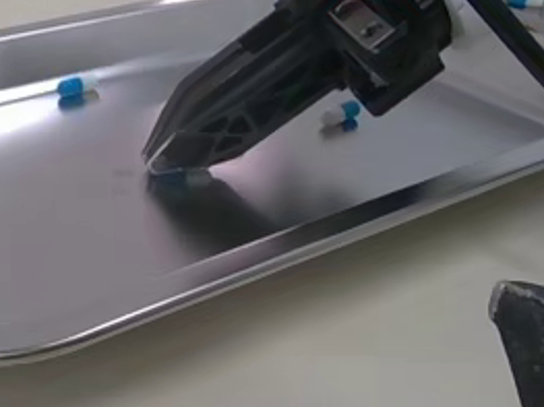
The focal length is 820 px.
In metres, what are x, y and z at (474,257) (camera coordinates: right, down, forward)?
(0.059, 0.016, 0.249)

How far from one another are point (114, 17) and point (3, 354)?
23.4 centimetres

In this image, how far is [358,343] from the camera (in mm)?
211

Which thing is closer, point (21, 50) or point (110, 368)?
point (110, 368)

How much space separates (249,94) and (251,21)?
0.158m

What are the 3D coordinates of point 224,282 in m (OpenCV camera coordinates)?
(-0.011, 0.018, 0.191)

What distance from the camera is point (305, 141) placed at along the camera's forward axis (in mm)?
312

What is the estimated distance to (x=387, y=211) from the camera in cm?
22.6

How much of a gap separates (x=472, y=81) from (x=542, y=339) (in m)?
0.274

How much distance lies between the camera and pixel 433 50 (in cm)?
26.1

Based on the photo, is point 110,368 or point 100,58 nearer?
point 110,368

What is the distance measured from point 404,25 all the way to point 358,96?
3.0 centimetres

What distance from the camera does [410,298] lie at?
22.9 centimetres

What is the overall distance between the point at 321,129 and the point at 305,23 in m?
0.073

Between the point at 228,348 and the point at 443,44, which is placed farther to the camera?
the point at 443,44

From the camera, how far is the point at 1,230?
0.245 meters

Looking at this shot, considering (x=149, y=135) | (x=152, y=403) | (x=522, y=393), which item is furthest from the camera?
(x=149, y=135)

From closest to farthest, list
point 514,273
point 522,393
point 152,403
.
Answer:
point 522,393, point 152,403, point 514,273

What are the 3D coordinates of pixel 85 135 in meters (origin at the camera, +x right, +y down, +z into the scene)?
(-0.071, -0.026, 0.307)

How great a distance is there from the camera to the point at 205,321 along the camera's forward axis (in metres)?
0.213

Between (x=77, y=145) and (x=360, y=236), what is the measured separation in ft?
0.416

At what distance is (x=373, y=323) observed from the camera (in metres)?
0.219

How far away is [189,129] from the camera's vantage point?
268 millimetres
